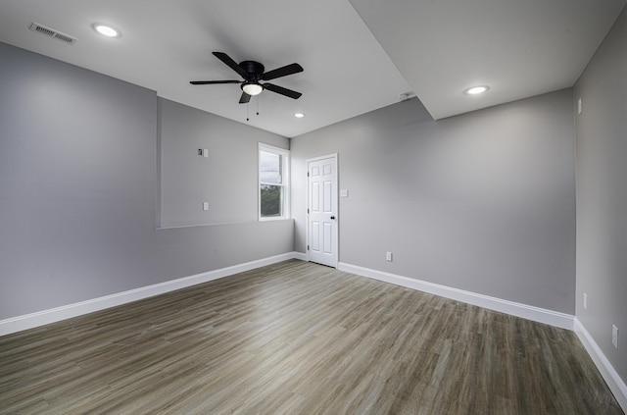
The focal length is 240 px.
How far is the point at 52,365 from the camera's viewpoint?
1907 millimetres

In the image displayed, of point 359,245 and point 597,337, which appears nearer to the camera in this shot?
point 597,337

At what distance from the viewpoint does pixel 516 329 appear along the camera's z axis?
245 centimetres

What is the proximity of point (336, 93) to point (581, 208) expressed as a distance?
9.72 feet

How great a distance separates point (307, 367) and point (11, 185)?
3.35 metres

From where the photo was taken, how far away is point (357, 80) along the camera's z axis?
9.89ft

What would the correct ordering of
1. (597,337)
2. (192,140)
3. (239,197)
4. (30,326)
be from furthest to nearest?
(239,197), (192,140), (30,326), (597,337)

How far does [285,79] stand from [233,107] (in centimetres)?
130

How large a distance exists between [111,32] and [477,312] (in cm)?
477

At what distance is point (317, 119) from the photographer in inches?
171

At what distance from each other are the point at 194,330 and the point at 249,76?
2706 mm

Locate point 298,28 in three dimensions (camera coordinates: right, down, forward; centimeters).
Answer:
(-13, -158, 213)

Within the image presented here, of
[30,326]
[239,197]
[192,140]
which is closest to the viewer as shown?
[30,326]

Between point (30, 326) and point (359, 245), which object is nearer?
point (30, 326)

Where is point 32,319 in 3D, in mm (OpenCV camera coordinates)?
(-2884, 1147, 2465)

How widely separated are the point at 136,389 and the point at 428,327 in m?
2.55

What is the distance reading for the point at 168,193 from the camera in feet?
12.1

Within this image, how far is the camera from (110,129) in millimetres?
2984

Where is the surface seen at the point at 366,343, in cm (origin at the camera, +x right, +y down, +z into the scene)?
(49, 125, 220)

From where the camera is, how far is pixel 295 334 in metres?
2.34

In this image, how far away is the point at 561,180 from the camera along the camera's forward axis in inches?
98.8

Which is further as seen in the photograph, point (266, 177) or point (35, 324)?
point (266, 177)

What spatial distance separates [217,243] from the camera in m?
4.08
